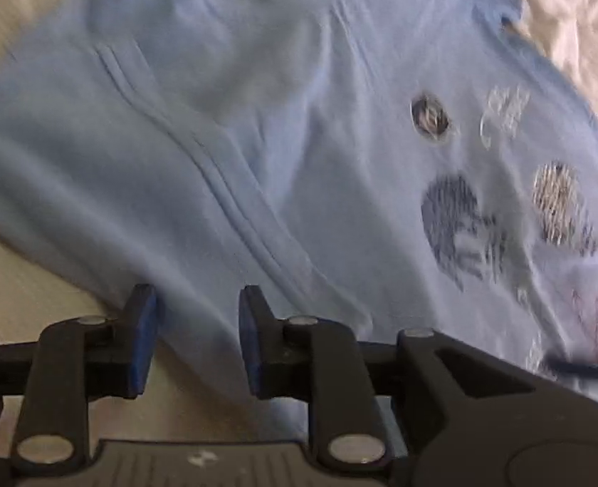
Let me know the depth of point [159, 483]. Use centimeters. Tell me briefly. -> Point [159, 483] sits 5.8 centimeters from the camera.
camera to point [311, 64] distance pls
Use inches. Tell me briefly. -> The z-distance from the camera to point [311, 64] is 10.5 inches.
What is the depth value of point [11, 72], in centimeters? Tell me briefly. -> In this image, the depth of point [11, 72] is roughly 17.3 centimeters.
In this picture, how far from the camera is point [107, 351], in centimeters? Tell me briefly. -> The depth of point [107, 351] is 9.5 centimeters.
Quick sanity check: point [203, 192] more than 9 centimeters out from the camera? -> Yes
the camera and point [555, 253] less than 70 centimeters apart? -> Yes
